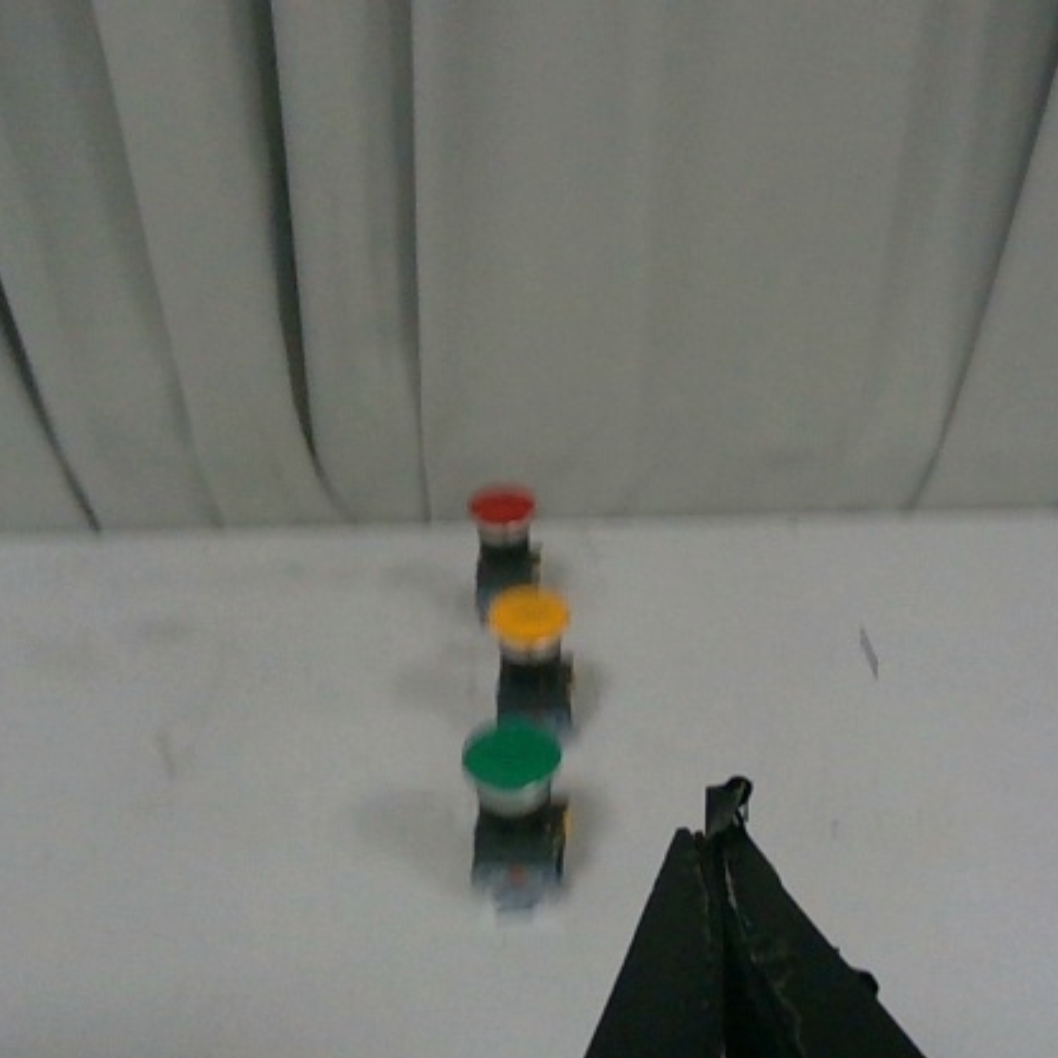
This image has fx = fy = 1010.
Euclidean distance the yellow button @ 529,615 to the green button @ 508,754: 10.1 cm
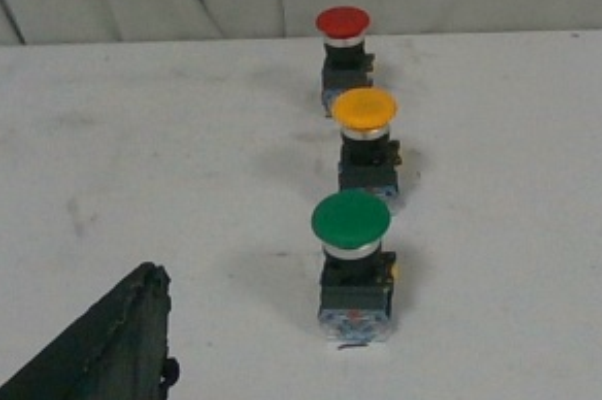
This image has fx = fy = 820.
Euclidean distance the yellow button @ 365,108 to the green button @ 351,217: 9.8 cm
